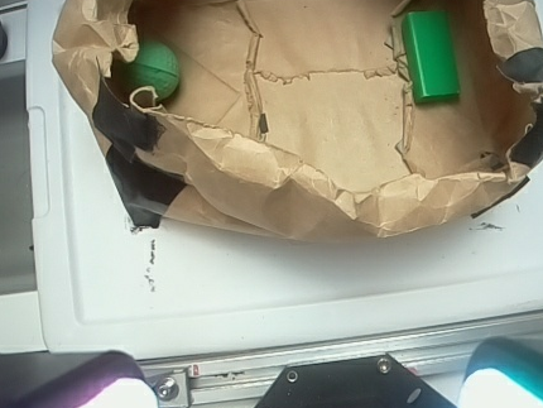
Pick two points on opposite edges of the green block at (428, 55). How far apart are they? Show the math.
Physical span ≈ 3.3 cm
Edge pixels: (407, 60), (454, 51)
Apparent span = sqrt((454 - 407)^2 + (60 - 51)^2) = 48 px
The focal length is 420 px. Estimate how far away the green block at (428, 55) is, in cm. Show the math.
Distance = focal length * physical span / apparent span = 420 * 3.3 / 48 = 28.9 cm
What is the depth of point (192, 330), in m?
0.284
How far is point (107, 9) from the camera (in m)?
0.210
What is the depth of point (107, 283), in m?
0.287
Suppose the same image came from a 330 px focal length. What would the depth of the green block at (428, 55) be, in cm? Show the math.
Distance = focal length * physical span / apparent span = 330 * 3.3 / 48 = 22.7 cm
